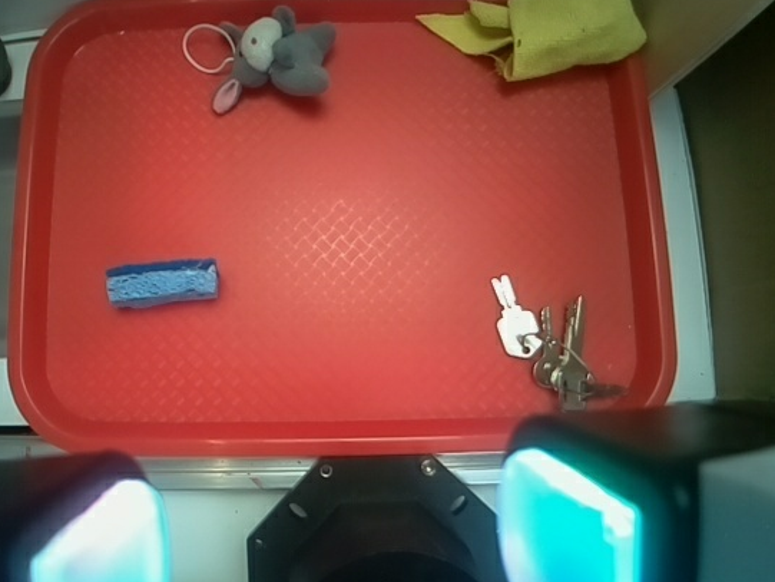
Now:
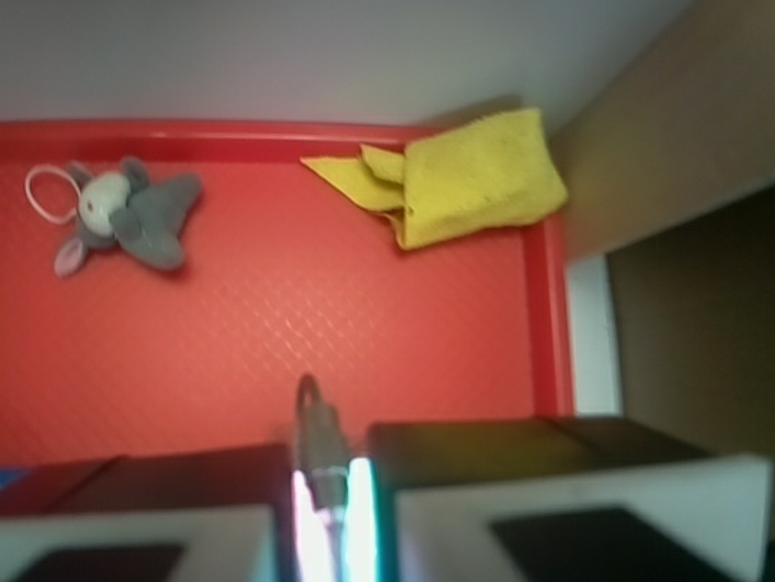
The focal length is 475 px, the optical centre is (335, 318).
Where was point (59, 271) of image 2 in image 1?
[217, 108]
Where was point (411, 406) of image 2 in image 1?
[521, 217]
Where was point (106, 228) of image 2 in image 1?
[266, 60]
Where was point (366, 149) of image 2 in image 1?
[473, 3]
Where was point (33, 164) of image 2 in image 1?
[188, 26]
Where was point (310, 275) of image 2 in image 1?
[428, 111]
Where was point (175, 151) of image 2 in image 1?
[308, 12]
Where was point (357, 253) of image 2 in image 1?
[467, 92]
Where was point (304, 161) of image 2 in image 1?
[419, 18]
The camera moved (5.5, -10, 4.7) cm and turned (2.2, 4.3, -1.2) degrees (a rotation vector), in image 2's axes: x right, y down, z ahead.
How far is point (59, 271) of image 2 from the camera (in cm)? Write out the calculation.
Match in image 1: (217, 108)
Lens distortion: small
Without the rotation = (217, 108) rotated by (-2.2, -4.3, 1.2) degrees = (185, 122)
Disparity in y = 122 - 271 = -149 px
Pixels from centre = 122 - 318 = -196 px
Depth = (focal length · move down - pixels from centre · move ahead) / disparity = (475 · (-10) - (-196) · 4.7) / (-149) = (-4750 - (-921.2)) / (-149) = -3828.8 / (-149) = 25.7 cm
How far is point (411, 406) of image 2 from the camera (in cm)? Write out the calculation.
Match in image 1: (521, 217)
Lens distortion: small
Without the rotation = (521, 217) rotated by (-2.2, -4.3, 1.2) degrees = (482, 242)
Disparity in y = 242 - 406 = -164 px
Pixels from centre = 242 - 318 = -76 px
Depth = (focal length · move down - pixels from centre · move ahead) / disparity = (475 · (-10) - (-76) · 4.7) / (-164) = (-4750 - (-357.2)) / (-164) = -4392.8 / (-164) = 26.8 cm
